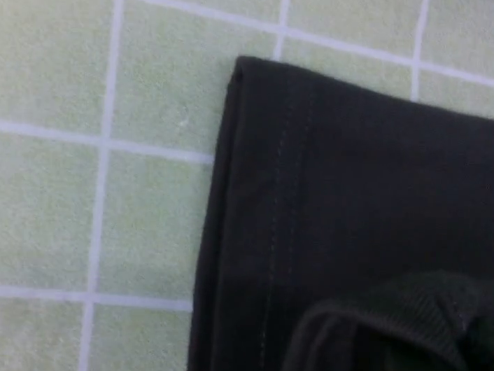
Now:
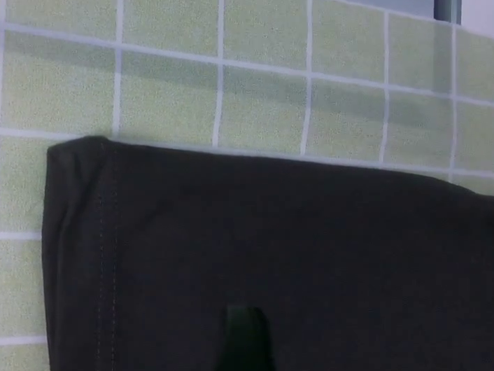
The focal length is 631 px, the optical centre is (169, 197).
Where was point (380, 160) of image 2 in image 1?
out of view
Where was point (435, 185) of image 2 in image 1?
out of view
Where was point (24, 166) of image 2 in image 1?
[160, 47]
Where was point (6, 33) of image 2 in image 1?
out of view
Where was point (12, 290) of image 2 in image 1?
[132, 224]
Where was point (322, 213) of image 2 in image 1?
out of view
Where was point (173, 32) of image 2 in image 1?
out of view
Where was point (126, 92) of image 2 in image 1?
out of view
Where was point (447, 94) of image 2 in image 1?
out of view
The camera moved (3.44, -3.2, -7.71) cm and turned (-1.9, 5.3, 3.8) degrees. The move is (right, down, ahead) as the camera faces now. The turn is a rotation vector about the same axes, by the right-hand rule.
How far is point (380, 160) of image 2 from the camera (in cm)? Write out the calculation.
Match in image 1: out of view, so can't triangulate
Estimated depth ≈ 31.6 cm
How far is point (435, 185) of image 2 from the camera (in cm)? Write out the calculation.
Match in image 1: out of view, so can't triangulate
Estimated depth ≈ 32.8 cm
